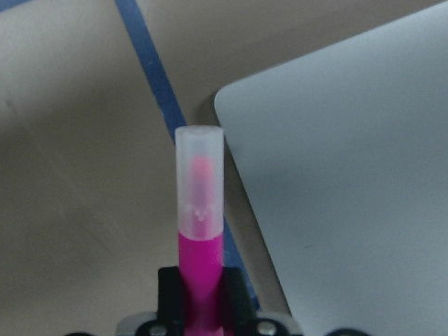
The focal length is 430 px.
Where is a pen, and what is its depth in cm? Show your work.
Pixel: (199, 143)
Opposite edges: (179, 242), (222, 242)
Span in the image = 222 - 179 = 43 px
Physical span ≈ 1.5 cm
Depth = focal length * physical span / span in the image = 430 * 1.5 / 43 = 15.0 cm
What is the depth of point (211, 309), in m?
0.146
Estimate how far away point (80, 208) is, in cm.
21.7
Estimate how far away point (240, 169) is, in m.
0.214
